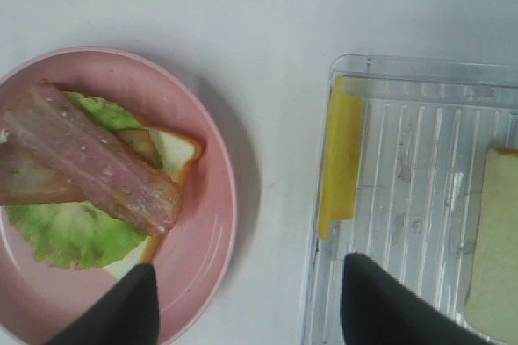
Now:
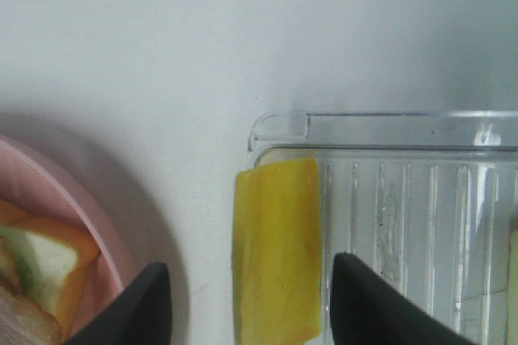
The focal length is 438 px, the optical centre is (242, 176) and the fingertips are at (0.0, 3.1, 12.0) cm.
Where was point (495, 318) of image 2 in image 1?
[472, 211]
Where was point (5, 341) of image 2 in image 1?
[140, 201]
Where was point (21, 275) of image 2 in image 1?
[157, 157]
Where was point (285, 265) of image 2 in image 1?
[337, 165]
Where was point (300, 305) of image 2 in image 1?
[342, 195]
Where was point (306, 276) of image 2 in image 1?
[348, 176]
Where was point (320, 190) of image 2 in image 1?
[363, 119]
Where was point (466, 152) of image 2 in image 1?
[462, 97]
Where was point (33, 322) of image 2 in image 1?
[163, 189]
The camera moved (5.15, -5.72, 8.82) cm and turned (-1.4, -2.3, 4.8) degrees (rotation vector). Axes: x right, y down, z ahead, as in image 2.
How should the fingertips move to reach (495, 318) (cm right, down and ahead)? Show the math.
Match in image 1: (472, 211)
Lens distortion: small
With the camera's turn undone = (472, 211) rotated by (1.4, 2.3, -4.8) degrees = (496, 180)
Parallax in y = 180 - 318 = -138 px
Pixels from centre = 180 - 176 = 4 px
Depth = (focal length * move down - pixels from centre * move ahead) / parallax = (438 * (-5.72) - 4 * 8.82) / (-138) = (-2505.36 - 35.28) / (-138) = -2540.64 / (-138) = 18.4 cm
Right of the camera = (x - centre x) * depth / focal length = (495 - 242) * 18.4 / 438 = 10.6 cm
Down from the camera = (y - centre y) * depth / focal length = (318 - 176) * 18.4 / 438 = 6.0 cm
Offset = (right, down, depth) - fingertips = (10.6, 6.0, 18.4) - (0.0, 3.1, 12.0) = (10.6, 2.9, 6.4) cm
Between the fingers? no
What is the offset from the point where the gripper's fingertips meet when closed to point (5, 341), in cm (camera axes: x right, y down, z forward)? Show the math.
Match in image 1: (140, 201)
Lens distortion: small
With the camera's turn undone = (140, 201) rotated by (1.4, 2.3, -4.8) degrees = (160, 198)
Parallax in x = 160 - 5 = 155 px
Pixels from centre = 160 - 242 = -82 px
Depth = (focal length * move right - pixels from centre * move ahead) / parallax = (438 * 5.15 - (-82) * 8.82) / 155 = (2255.7 - (-723.24)) / 155 = 2978.94 / 155 = 19.2 cm
Right of the camera: about -10.2 cm
Down from the camera: about 7.2 cm
Offset = (right, down, depth) - fingertips = (-10.2, 7.2, 19.2) - (0.0, 3.1, 12.0) = (-10.2, 4.1, 7.2) cm
Between the fingers? no
